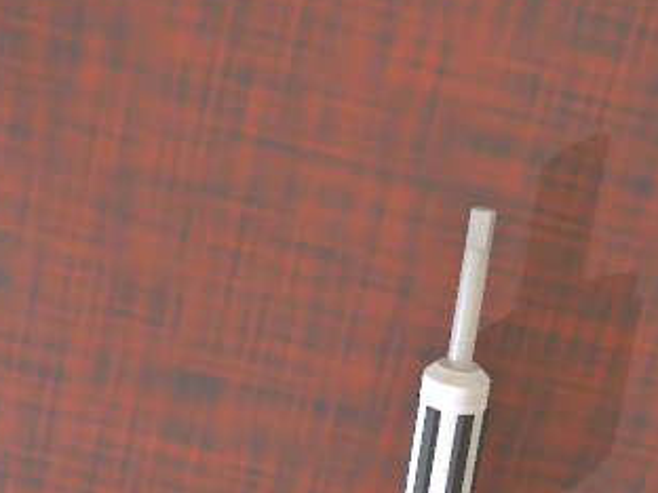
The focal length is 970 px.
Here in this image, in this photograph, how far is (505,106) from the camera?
23.7 centimetres

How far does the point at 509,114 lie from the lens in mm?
237

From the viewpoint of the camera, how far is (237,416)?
0.260m

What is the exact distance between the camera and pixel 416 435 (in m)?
0.244

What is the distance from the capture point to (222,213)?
24.9 centimetres

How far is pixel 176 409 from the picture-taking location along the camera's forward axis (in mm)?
261

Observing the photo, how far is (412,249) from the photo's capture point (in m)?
0.246
